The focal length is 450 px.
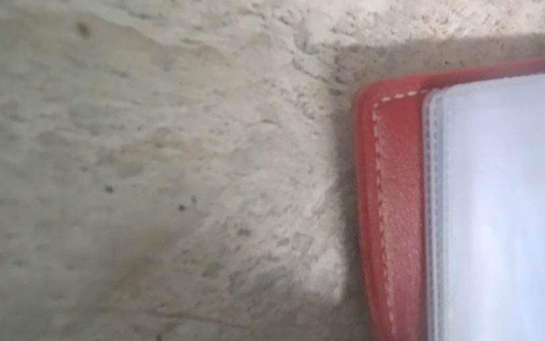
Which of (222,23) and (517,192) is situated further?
(517,192)

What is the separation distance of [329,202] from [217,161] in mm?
22

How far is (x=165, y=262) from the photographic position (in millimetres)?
77

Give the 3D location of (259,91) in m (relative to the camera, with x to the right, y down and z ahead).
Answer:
(-0.002, -0.012, 0.077)

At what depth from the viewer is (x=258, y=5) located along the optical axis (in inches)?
2.92

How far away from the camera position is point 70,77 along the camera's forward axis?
0.225 ft

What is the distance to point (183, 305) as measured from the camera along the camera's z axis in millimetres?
79

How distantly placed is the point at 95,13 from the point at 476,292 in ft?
0.289

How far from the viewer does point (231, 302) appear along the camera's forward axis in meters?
0.082

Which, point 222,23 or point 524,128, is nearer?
point 222,23

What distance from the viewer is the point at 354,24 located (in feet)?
0.263

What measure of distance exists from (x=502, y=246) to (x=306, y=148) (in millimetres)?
54

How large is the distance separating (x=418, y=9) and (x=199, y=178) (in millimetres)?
50

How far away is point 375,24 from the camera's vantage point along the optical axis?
0.268 feet

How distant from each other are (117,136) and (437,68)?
0.059m

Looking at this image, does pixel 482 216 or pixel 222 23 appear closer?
pixel 222 23

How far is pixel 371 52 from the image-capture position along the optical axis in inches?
3.24

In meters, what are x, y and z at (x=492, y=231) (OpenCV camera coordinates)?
(0.050, 0.014, 0.096)

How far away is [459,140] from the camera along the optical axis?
0.290 feet

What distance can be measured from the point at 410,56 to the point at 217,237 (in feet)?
0.155

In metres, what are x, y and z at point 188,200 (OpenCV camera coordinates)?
(-0.012, 0.004, 0.077)
